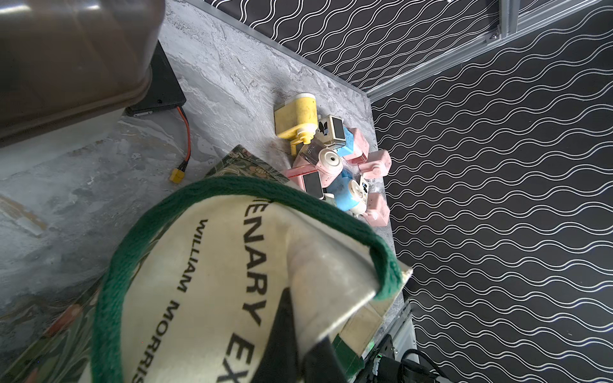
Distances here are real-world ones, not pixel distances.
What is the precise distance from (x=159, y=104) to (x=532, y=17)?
88.3cm

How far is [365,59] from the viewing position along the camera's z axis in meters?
0.640

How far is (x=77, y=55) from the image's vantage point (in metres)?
0.093

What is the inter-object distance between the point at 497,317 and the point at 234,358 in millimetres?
854

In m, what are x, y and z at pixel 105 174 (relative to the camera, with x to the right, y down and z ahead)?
(-0.218, -0.010, 0.236)

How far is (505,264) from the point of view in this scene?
0.611 meters

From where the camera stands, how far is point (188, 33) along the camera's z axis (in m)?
0.333

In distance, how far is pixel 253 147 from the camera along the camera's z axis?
15.11 inches

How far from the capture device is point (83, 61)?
97 millimetres

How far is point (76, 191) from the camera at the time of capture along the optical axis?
218mm

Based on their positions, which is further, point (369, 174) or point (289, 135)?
point (369, 174)

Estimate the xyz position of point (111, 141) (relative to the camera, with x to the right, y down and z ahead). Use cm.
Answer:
(-21.8, -4.5, 24.5)

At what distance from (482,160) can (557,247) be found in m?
0.264

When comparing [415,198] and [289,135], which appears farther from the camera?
[415,198]

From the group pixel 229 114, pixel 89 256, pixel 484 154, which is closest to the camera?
pixel 89 256

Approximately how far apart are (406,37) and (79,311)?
0.766 m

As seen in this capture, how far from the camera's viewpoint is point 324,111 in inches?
22.89

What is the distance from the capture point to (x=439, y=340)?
2.395 feet

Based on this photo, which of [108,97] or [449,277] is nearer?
[108,97]

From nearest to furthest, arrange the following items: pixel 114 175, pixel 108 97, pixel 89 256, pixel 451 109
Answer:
1. pixel 108 97
2. pixel 89 256
3. pixel 114 175
4. pixel 451 109

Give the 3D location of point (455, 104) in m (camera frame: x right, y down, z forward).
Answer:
(0.490, -0.239, 0.689)

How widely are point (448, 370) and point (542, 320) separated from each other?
0.321m

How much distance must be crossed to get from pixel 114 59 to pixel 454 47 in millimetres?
834
